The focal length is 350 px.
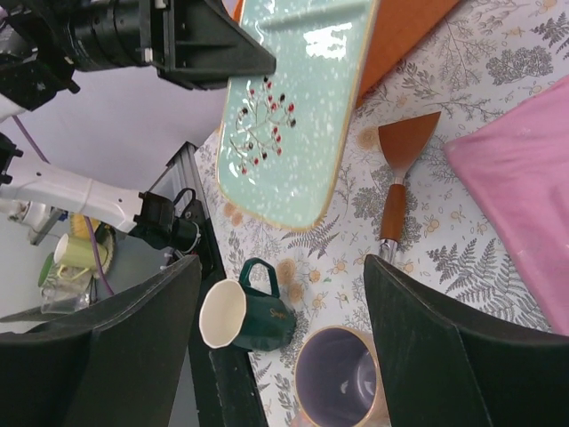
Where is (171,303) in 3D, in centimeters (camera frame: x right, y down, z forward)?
(-3.6, 2.7, 11.1)

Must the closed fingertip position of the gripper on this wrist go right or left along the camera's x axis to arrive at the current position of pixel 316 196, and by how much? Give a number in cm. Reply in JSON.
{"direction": "right", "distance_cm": 2.1}

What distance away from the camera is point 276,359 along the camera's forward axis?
0.486m

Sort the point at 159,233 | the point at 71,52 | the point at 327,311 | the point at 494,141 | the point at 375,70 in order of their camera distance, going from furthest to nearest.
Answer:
the point at 159,233, the point at 375,70, the point at 327,311, the point at 494,141, the point at 71,52

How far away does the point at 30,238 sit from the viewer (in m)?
1.438

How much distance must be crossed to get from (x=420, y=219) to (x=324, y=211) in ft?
0.826

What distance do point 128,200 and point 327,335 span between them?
0.444 meters

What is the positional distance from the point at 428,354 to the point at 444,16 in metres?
0.580

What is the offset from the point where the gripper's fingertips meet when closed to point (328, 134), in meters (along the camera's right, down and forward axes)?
(0.029, -0.072, 0.073)

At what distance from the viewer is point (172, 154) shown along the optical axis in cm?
92.4

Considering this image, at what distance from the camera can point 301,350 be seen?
1.072ft

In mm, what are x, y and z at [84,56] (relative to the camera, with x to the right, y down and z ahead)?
(-181, -145, 312)

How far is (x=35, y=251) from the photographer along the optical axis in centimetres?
144.5

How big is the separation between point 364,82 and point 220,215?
0.365 metres

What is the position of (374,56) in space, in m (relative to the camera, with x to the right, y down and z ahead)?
(0.128, -0.228, 0.493)

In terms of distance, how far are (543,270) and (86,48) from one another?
17.96 inches

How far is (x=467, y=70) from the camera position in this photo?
1.495 ft

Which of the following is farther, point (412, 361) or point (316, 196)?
point (316, 196)

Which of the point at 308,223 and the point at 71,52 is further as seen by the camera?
the point at 71,52

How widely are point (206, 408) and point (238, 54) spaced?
505 millimetres

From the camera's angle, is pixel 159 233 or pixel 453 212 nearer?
pixel 453 212

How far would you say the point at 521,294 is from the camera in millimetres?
329

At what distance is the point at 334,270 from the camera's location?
1.565 feet

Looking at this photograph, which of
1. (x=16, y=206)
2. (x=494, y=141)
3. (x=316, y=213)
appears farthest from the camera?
(x=16, y=206)

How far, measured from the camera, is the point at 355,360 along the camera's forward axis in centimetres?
35.2

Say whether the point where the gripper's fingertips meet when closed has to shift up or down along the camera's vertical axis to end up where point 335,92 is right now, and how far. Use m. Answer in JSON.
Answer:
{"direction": "up", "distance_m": 0.099}

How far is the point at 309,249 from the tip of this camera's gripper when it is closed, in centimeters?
37.2
